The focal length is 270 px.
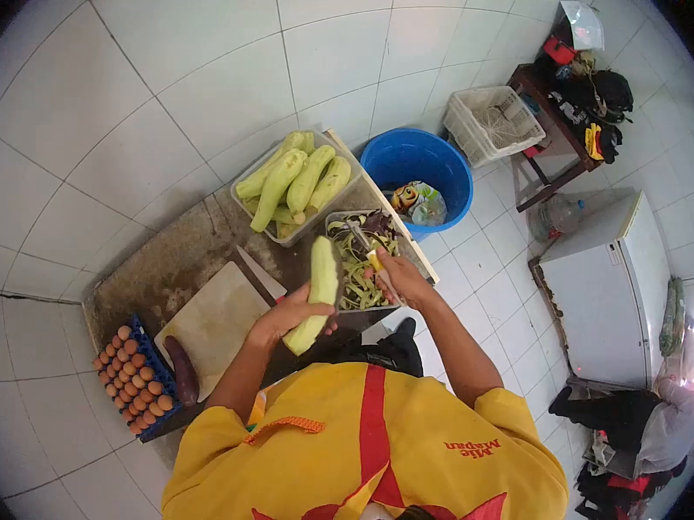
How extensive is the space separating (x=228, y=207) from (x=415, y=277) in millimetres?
535

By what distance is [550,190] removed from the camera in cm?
130.9

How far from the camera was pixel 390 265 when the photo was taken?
0.464 metres

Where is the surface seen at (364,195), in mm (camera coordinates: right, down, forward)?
(47, -173, 705)

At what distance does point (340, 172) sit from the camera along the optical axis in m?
0.598

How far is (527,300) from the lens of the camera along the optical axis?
4.640 ft

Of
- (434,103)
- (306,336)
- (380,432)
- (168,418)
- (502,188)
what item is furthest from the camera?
(502,188)

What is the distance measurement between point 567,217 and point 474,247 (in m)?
0.676

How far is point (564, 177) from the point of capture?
1.231 meters

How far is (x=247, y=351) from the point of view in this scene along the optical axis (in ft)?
1.320

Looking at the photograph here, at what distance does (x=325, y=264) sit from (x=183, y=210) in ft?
1.689

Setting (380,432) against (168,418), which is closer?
(380,432)

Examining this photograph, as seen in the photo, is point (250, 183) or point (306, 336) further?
point (250, 183)

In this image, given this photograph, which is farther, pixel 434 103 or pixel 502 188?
pixel 502 188

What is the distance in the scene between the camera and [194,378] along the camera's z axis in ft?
1.796

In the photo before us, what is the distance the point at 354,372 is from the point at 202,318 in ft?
1.402

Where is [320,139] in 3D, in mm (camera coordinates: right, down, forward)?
(-71, -325, 667)

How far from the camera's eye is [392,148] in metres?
1.066

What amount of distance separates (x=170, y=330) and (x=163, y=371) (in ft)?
0.381

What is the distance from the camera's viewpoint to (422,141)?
102.0cm

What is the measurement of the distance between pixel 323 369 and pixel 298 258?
1.047 feet

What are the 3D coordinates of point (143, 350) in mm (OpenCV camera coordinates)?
(-546, 240, 531)

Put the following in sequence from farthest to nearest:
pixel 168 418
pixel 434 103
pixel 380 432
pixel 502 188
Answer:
pixel 502 188, pixel 434 103, pixel 168 418, pixel 380 432
